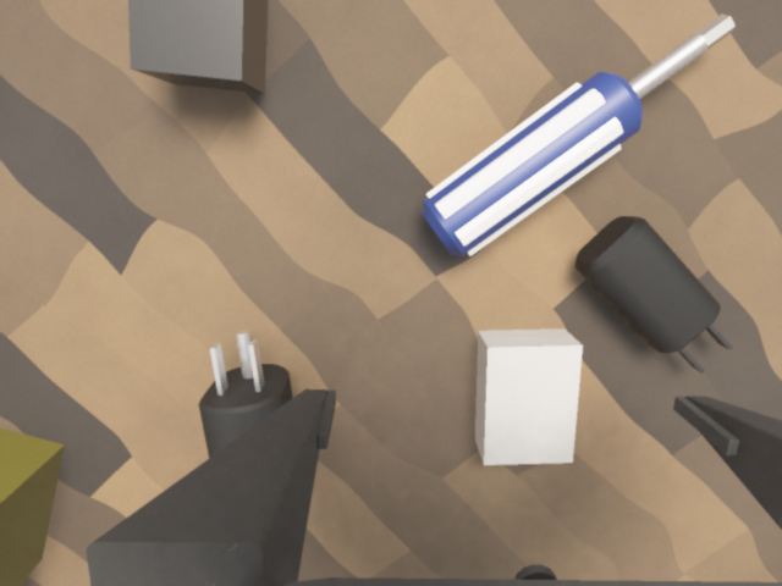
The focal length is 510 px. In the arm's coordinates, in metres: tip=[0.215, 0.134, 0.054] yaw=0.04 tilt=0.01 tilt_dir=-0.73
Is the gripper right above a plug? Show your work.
Plug: at (649, 286)
Spot straight below the gripper: (470, 331)
Offset right in the picture ≈ 0.056 m
Offset up in the picture ≈ 0.025 m
Picture right, in the arm's axes = (cos(yaw), sin(yaw)) = (cos(0.04), sin(0.04)) = (0.999, 0.040)
Picture up, in the arm's axes = (-sin(yaw), cos(yaw)) = (-0.040, 0.999)
Move = offset right × picture right + offset up × picture up = 0.056 × (0.999, 0.040) + 0.025 × (-0.040, 0.999) = (0.055, 0.027) m
Target = tip + move = (0.215, 0.134) + (0.055, 0.027) = (0.270, 0.161) m
Length of the move = √(0.055² + 0.027²) = 0.061 m
Lined up (within 0.02 m)? 0.061 ≥ 0.02, so no
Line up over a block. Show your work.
Block: at (527, 396)
Spot straight below the gripper: (470, 331)
Offset right in the picture ≈ 0.019 m
Offset up in the picture ≈ -0.018 m
Picture right, in the arm's axes = (cos(yaw), sin(yaw)) = (cos(0.04), sin(0.04)) = (0.999, 0.040)
Picture up, in the arm's axes = (-sin(yaw), cos(yaw)) = (-0.040, 0.999)
Move = offset right × picture right + offset up × picture up = 0.019 × (0.999, 0.040) + (-0.018) × (-0.040, 0.999) = (0.020, -0.017) m
Target = tip + move = (0.215, 0.134) + (0.020, -0.017) = (0.235, 0.117) m
Length of the move = √(0.020² + (-0.017)²) = 0.026 m
Lined up already (within 0.02 m)? 0.026 ≥ 0.02, so no
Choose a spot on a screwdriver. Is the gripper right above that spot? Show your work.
Screwdriver: at (551, 149)
Spot straight below the gripper: (470, 331)
Offset right in the picture ≈ 0.017 m
Offset up in the picture ≈ 0.067 m
Picture right, in the arm's axes = (cos(yaw), sin(yaw)) = (cos(0.04), sin(0.04)) = (0.999, 0.040)
Picture up, in the arm's axes = (-sin(yaw), cos(yaw)) = (-0.040, 0.999)
Move = offset right × picture right + offset up × picture up = 0.017 × (0.999, 0.040) + 0.067 × (-0.040, 0.999) = (0.014, 0.068) m
Target = tip + move = (0.215, 0.134) + (0.014, 0.068) = (0.229, 0.202) m
Length of the move = √(0.014² + 0.068²) = 0.069 m
Lined up (within 0.02 m)? 0.069 ≥ 0.02, so no
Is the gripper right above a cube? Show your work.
Cube: at (200, 42)
Spot straight below the gripper: (470, 331)
Offset right in the picture ≈ -0.086 m
Offset up in the picture ≈ 0.094 m
Picture right, in the arm's axes = (cos(yaw), sin(yaw)) = (cos(0.04), sin(0.04)) = (0.999, 0.040)
Picture up, in the arm's axes = (-sin(yaw), cos(yaw)) = (-0.040, 0.999)
Move = offset right × picture right + offset up × picture up = -0.086 × (0.999, 0.040) + 0.094 × (-0.040, 0.999) = (-0.090, 0.090) m
Target = tip + move = (0.215, 0.134) + (-0.090, 0.090) = (0.125, 0.224) m
Length of the move = √((-0.090)² + 0.090²) = 0.127 m
Lined up (within 0.02 m)? 0.127 ≥ 0.02, so no
